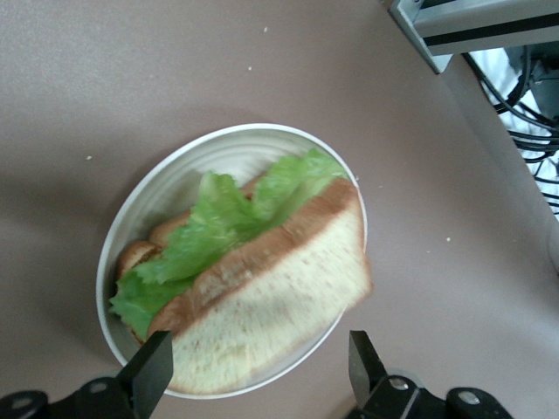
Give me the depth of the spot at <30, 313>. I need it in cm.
19.2
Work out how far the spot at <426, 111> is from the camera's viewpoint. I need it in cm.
32.2
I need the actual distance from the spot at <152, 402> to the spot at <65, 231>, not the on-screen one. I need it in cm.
11.4
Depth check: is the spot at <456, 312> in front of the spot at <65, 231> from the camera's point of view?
no
